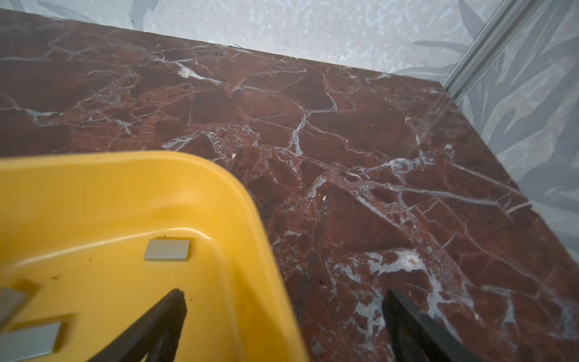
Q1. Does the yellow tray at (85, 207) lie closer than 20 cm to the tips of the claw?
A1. Yes.

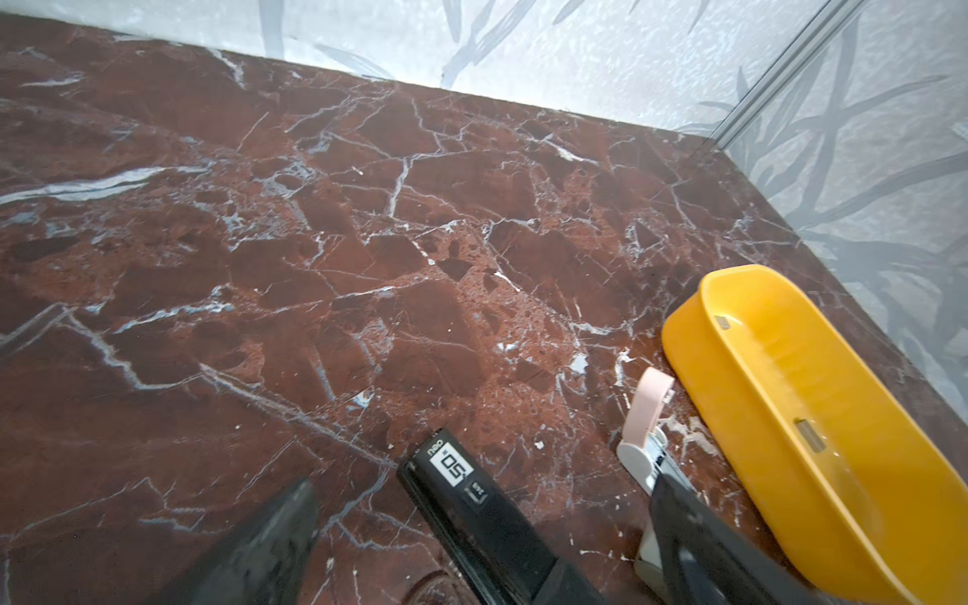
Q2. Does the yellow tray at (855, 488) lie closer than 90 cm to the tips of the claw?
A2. Yes.

